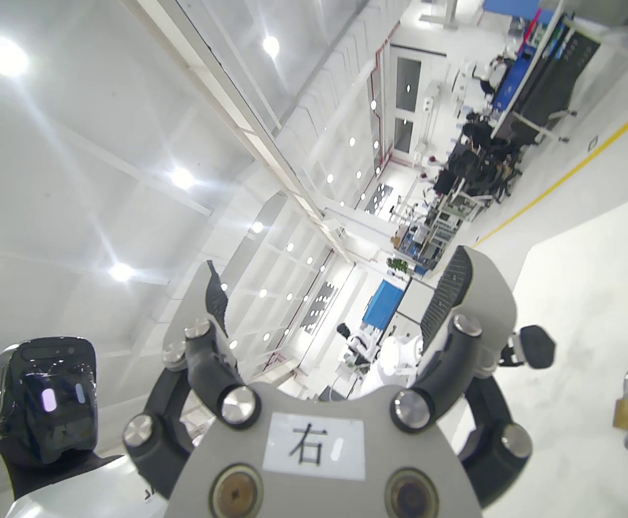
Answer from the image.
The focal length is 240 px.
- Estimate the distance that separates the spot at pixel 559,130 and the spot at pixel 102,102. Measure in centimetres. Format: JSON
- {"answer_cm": 514.9}
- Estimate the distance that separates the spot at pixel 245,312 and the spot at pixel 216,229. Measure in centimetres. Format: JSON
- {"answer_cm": 269.8}
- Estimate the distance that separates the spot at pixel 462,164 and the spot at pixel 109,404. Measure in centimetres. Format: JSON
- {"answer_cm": 754.4}
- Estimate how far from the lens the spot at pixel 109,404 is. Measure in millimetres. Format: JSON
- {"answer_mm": 3867}
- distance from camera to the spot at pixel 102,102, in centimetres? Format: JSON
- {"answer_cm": 226.0}
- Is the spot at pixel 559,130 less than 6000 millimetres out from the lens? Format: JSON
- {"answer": true}
